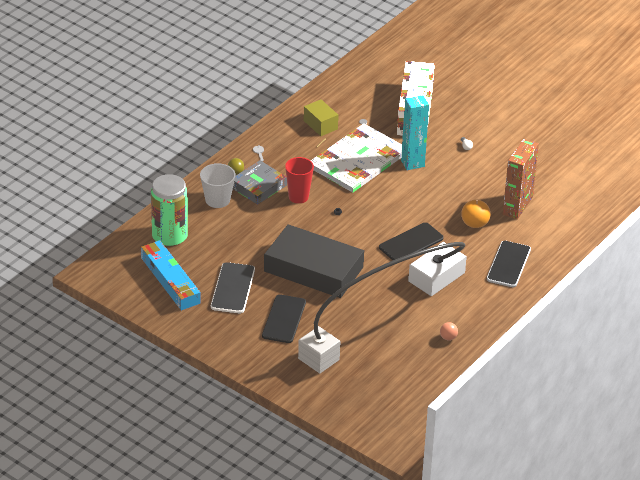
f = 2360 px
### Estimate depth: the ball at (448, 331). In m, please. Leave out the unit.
5.18

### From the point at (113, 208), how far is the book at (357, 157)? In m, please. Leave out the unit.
1.48

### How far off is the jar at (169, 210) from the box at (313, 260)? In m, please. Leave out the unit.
0.35

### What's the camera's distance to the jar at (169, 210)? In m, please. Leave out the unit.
5.34

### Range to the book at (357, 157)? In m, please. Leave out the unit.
5.65

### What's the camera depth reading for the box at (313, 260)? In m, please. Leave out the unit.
5.31

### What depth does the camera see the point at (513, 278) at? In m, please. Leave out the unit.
5.35

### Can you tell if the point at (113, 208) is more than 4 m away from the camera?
yes

